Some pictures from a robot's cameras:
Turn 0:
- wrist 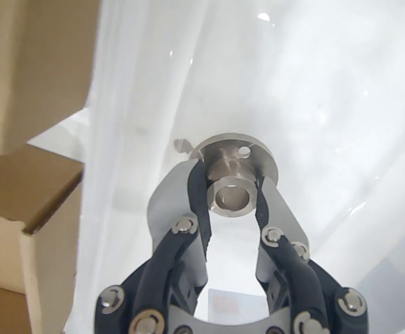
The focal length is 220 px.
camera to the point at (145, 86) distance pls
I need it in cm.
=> 13.7 centimeters
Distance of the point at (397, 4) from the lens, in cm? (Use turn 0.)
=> 11.4 centimeters
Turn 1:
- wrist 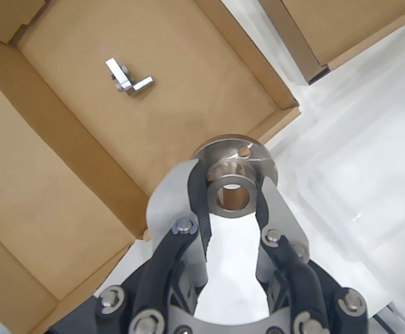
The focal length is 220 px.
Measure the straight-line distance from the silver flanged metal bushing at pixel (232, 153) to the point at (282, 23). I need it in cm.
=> 16.8 centimeters
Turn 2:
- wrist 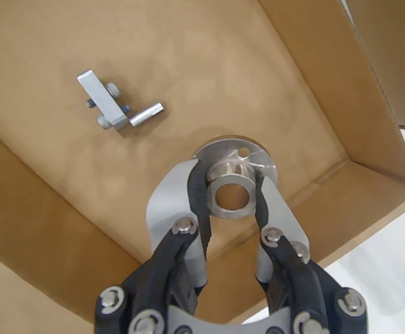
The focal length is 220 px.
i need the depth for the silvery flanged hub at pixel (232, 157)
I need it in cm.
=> 14.2 centimeters
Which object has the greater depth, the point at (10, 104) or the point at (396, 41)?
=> the point at (10, 104)
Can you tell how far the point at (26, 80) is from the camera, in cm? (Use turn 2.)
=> 14.9 centimeters
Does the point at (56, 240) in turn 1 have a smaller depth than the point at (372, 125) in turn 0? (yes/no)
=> no
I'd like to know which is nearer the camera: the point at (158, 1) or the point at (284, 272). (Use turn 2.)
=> the point at (284, 272)
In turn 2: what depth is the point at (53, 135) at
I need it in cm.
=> 15.9 centimeters
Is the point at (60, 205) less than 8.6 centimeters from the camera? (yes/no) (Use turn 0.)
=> no
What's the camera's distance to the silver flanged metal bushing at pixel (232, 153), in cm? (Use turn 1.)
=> 14.2 centimeters
